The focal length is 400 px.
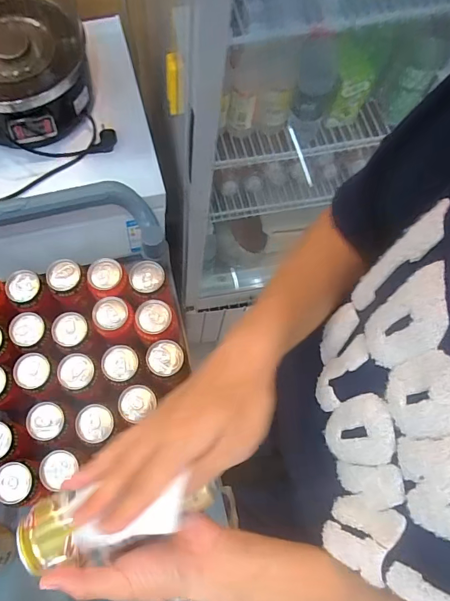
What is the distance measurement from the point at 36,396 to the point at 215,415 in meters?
0.387

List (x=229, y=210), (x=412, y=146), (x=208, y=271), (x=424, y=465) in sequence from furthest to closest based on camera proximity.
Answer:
1. (x=208, y=271)
2. (x=229, y=210)
3. (x=412, y=146)
4. (x=424, y=465)

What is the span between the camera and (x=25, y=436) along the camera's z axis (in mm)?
515

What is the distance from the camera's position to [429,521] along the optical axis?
9.87 inches

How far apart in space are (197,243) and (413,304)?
962 mm

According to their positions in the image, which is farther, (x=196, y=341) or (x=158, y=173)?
(x=196, y=341)

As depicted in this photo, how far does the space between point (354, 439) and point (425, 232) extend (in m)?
0.156

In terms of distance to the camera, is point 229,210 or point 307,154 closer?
point 307,154

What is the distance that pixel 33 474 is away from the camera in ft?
1.592

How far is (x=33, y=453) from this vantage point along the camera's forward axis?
0.512 meters

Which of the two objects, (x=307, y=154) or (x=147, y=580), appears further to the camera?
(x=307, y=154)

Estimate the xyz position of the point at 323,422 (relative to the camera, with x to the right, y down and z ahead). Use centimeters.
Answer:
(8.5, 11.3, 36.4)

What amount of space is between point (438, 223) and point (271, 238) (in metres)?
0.977

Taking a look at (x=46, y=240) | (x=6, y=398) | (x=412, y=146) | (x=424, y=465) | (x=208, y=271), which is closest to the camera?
(x=424, y=465)

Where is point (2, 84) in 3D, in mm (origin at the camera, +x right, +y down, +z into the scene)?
(-419, -392, 750)

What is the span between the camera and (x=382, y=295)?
1.053 ft

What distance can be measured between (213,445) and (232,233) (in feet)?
3.230

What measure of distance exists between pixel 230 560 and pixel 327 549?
3.35 inches

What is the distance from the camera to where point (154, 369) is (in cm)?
56.1

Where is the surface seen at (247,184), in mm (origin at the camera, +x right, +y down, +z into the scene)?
(41, -275, 1067)

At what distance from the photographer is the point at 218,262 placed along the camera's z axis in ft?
4.115

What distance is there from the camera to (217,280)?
128.0 centimetres

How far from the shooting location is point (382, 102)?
98.5cm
